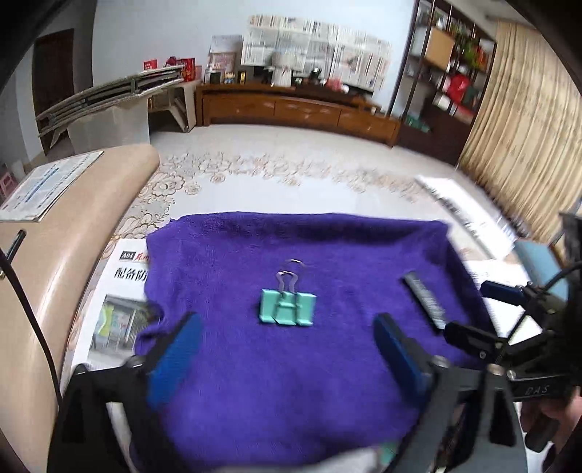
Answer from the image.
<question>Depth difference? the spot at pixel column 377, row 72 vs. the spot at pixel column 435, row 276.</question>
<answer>115.6 cm</answer>
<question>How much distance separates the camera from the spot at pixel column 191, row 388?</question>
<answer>12.8 cm</answer>
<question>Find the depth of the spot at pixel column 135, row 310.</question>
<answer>16.8 cm</answer>
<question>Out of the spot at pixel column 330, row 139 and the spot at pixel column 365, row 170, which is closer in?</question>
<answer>The spot at pixel column 365, row 170</answer>
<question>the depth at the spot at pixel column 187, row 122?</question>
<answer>148.4 cm</answer>
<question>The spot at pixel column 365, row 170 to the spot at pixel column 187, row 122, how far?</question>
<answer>172.0 cm</answer>
